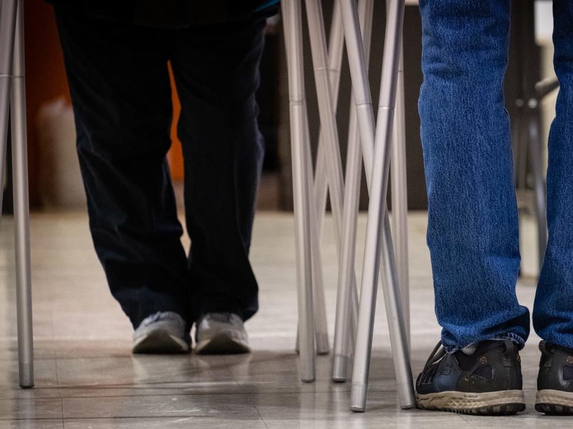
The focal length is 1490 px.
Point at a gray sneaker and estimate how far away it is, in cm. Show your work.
Location: (161, 334)
Edges: (132, 338), (189, 331)
Size in pixels = √((189 - 132)² + (338 - 331)²) = 57 px
Actual size ≈ 11.8 cm
Distance from the camera = focal length · actual size / size in pixels = 1490 · 11.8 / 57 = 308.5 cm
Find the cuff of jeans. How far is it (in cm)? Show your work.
Location: (491, 338)
Edges: (444, 348), (523, 338)
Size in pixels = √((523 - 444)² + (348 - 338)²) = 80 px
Actual size ≈ 13.0 cm
Distance from the camera = focal length · actual size / size in pixels = 1490 · 13.0 / 80 = 242.1 cm
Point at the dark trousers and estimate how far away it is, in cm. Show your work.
Location: (144, 169)
Edges: (148, 27), (192, 320)
Size in pixels = √((192 - 148)² + (320 - 27)²) = 296 px
Actual size ≈ 62.9 cm
Distance from the camera = focal length · actual size / size in pixels = 1490 · 62.9 / 296 = 316.6 cm
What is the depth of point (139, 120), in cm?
313.3
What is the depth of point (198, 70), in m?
3.127
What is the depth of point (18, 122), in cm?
265.2
